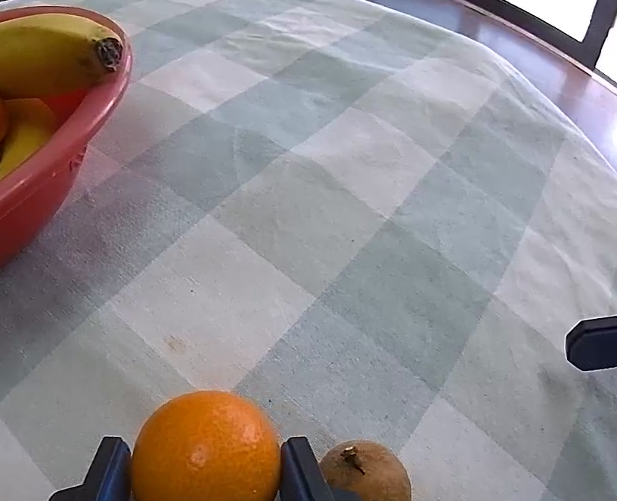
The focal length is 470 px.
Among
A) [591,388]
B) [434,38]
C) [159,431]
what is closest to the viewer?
[159,431]

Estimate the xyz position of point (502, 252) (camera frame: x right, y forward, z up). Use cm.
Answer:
(8.6, 19.4, 0.2)

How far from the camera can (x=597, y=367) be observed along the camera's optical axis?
5.39 inches

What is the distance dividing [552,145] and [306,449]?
0.247 meters

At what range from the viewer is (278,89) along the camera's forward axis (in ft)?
0.811

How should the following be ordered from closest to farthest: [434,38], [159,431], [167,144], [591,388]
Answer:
[159,431]
[591,388]
[167,144]
[434,38]

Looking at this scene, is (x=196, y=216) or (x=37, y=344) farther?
(x=196, y=216)

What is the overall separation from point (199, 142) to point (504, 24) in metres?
2.088

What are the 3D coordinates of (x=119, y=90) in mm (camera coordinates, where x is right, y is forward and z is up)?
(-60, 142, 56)

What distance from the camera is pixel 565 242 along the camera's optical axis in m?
0.207

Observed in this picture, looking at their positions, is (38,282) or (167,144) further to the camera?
(167,144)

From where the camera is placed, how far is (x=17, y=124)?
16.4 centimetres

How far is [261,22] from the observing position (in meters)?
0.307

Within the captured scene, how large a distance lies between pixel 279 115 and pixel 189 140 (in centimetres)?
4.9

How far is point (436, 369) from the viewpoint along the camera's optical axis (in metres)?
0.154

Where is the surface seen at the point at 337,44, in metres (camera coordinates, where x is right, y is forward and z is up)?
(0.026, 0.296, 0.140)

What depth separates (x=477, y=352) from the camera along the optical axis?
16.1cm

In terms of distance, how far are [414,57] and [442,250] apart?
17.2 centimetres

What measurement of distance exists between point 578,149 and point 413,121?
0.398 ft

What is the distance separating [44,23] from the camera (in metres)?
0.132

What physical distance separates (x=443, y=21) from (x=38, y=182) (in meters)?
1.858

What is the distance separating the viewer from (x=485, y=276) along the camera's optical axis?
0.184 metres

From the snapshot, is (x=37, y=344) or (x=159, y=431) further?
(x=37, y=344)
